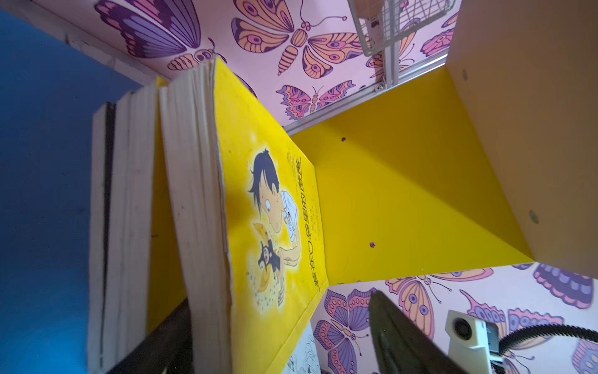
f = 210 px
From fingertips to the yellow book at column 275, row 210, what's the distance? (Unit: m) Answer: 0.05
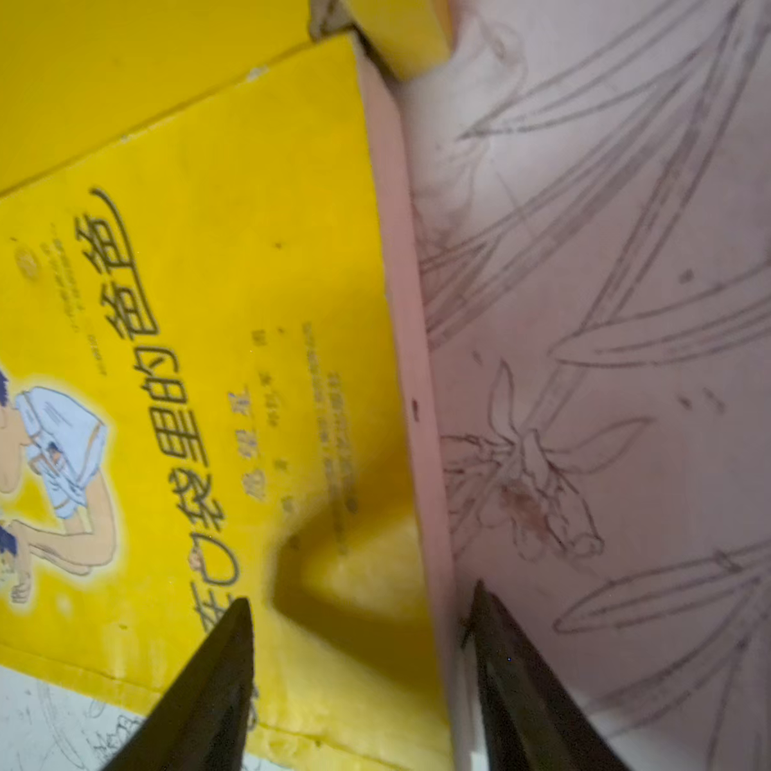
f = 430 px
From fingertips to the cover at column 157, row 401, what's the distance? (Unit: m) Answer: 0.07
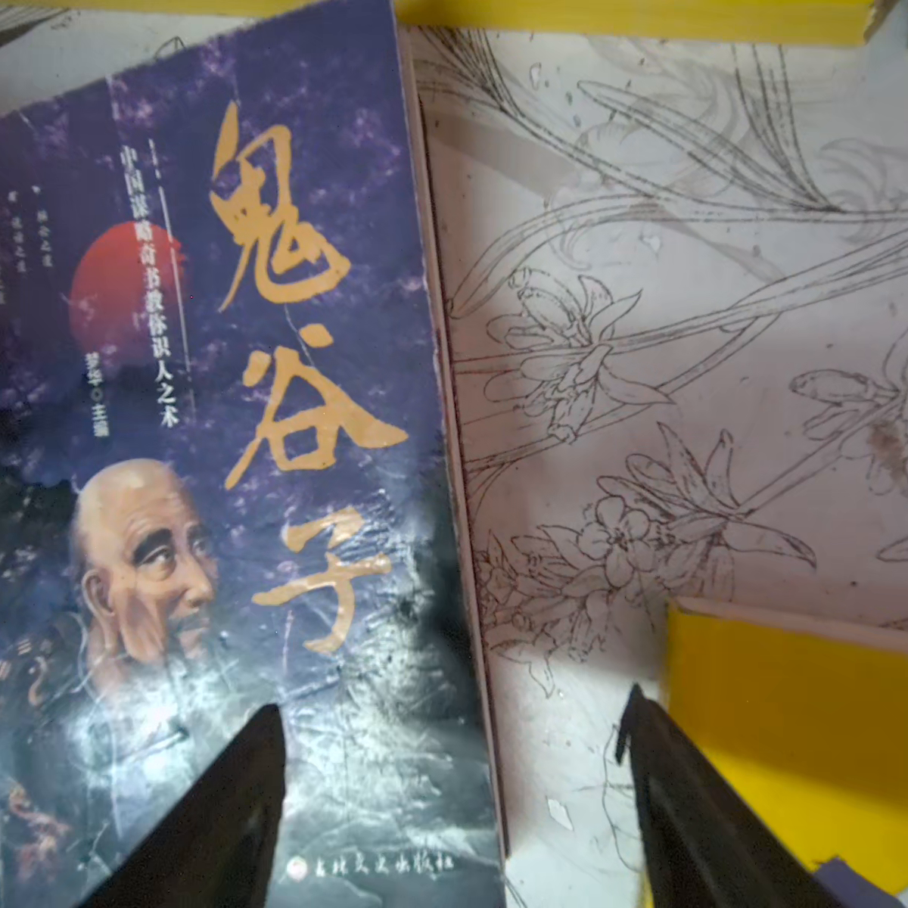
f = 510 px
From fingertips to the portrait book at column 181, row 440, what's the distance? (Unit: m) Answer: 0.10
